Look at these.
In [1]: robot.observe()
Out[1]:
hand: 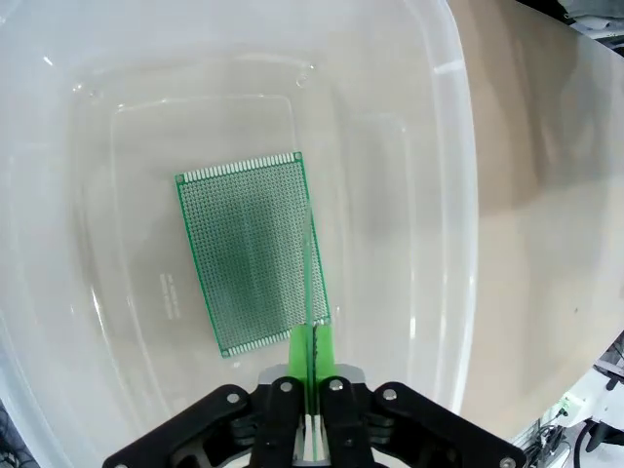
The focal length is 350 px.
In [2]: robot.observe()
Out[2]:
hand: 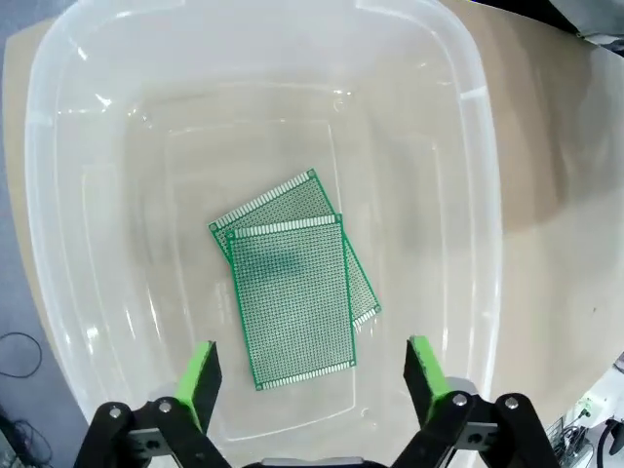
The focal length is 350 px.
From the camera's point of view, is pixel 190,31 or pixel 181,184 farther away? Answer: pixel 181,184
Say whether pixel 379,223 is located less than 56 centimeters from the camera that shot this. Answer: Yep
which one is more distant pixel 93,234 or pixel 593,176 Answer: pixel 593,176
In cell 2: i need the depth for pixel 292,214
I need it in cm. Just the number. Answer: 23.4
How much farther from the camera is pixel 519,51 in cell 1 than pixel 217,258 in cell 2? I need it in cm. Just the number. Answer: 6.0
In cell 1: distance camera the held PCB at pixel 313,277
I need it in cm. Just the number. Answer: 23.4
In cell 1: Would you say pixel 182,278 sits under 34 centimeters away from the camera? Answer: Yep
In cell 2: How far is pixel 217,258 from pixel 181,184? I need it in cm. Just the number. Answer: 5.4
